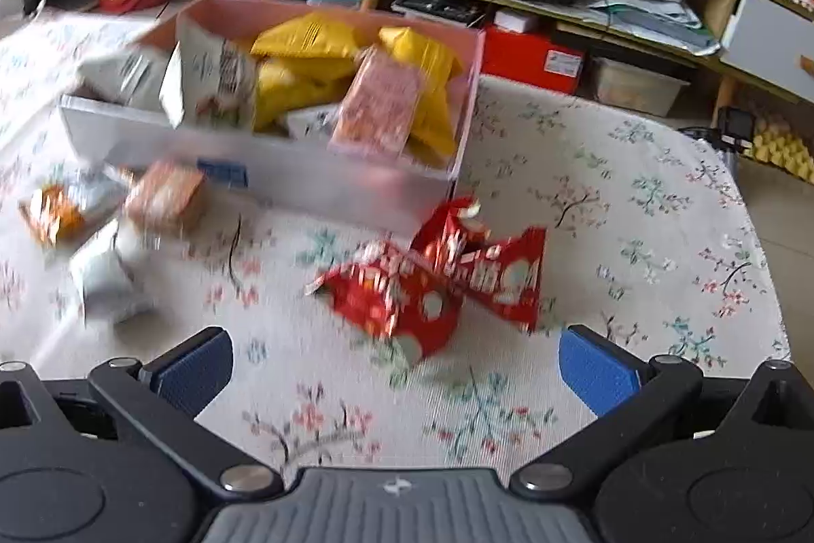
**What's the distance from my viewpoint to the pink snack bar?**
245 millimeters

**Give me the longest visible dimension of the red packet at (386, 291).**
56 millimeters

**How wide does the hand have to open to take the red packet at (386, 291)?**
39 millimeters

